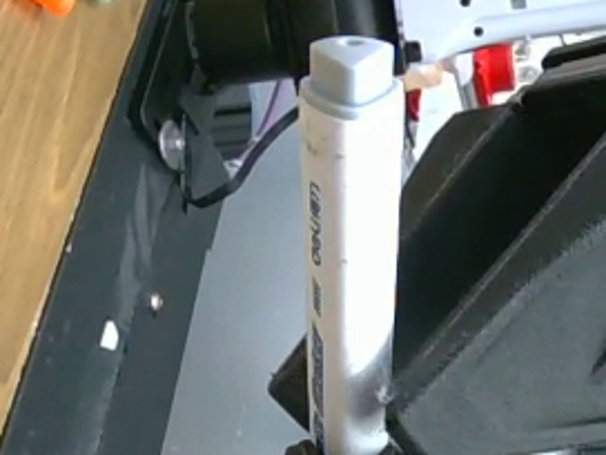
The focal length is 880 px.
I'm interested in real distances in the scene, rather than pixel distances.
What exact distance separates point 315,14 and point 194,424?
0.259m

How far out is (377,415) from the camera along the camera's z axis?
12.8 cm

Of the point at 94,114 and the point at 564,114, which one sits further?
the point at 94,114

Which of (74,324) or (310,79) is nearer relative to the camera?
(310,79)

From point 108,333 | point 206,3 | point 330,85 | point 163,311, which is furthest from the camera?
point 206,3

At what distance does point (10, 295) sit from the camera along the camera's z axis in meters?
0.407

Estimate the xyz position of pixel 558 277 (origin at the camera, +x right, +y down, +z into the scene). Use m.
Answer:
(0.038, 0.007, 0.127)

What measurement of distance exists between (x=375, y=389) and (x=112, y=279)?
376 mm

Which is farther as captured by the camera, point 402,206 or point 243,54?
point 243,54

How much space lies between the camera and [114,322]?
48.2 centimetres

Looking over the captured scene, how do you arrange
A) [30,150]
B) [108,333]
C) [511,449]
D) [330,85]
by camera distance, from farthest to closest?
[108,333] → [30,150] → [511,449] → [330,85]

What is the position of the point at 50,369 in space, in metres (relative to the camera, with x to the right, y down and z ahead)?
(-0.121, 0.069, 0.428)

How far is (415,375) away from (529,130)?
0.073 meters

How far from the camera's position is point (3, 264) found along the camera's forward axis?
40.5 cm

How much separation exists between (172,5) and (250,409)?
0.904 ft

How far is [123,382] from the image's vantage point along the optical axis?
48.2 centimetres

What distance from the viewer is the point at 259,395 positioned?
2.133ft

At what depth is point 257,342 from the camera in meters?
0.654

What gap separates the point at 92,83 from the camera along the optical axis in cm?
48.9

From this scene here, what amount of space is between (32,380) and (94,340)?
2.10 inches

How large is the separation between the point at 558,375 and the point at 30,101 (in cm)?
35.8

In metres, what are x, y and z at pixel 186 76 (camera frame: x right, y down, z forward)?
(-0.071, -0.090, 0.566)

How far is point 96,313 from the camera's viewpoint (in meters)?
0.468
